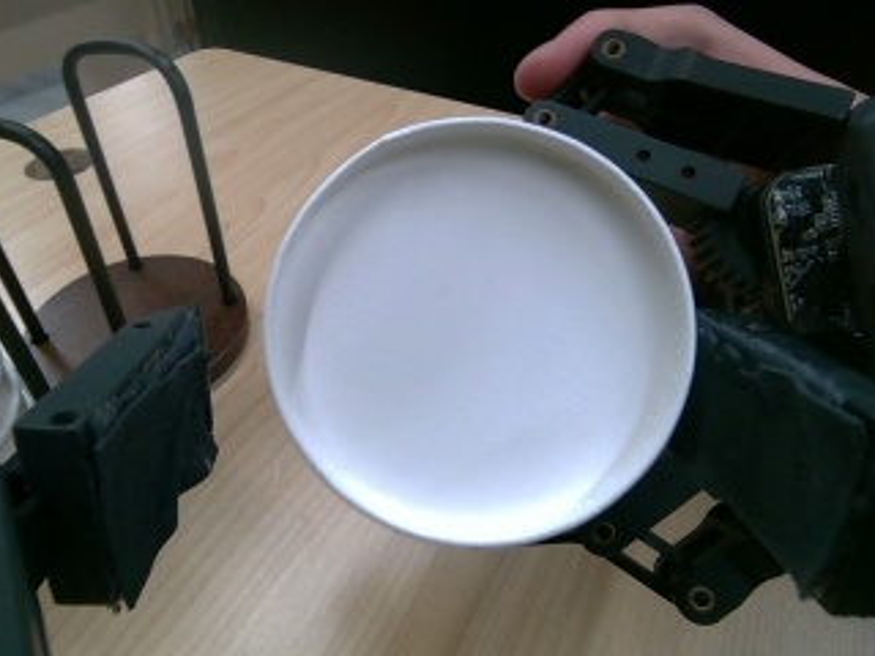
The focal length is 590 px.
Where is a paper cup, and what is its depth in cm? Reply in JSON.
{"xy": [479, 315], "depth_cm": 10.0}
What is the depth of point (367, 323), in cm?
10.2
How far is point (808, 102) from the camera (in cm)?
11.9
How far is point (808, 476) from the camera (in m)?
0.07
